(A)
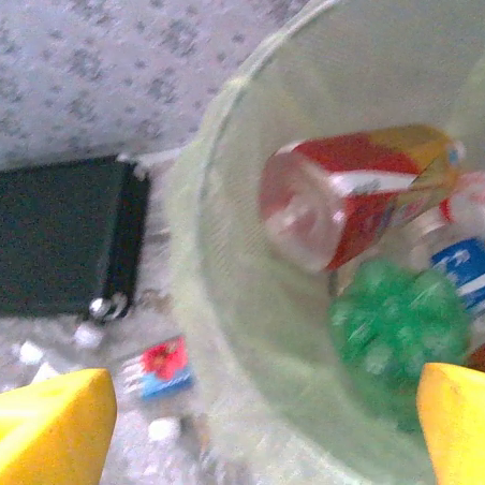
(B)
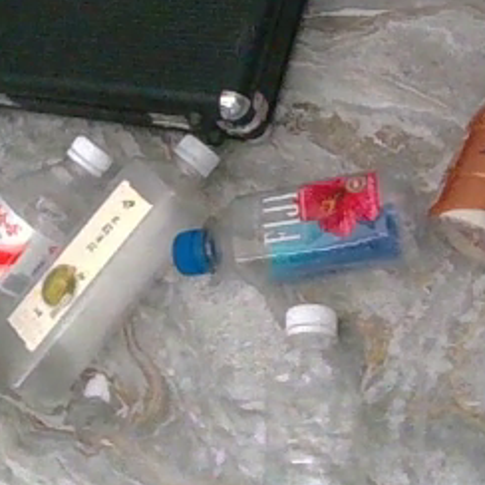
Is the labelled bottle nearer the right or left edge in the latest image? left
